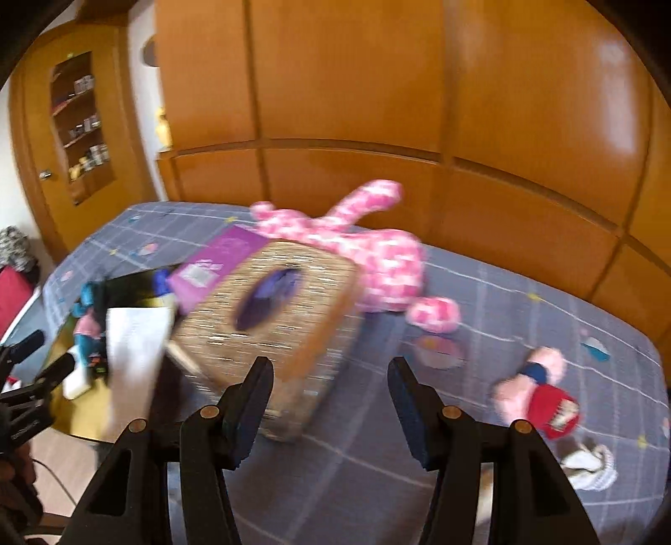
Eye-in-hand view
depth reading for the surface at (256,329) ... 0.187 m
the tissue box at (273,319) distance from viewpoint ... 0.195 m
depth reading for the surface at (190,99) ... 0.462 m
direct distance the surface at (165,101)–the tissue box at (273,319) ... 0.800 m
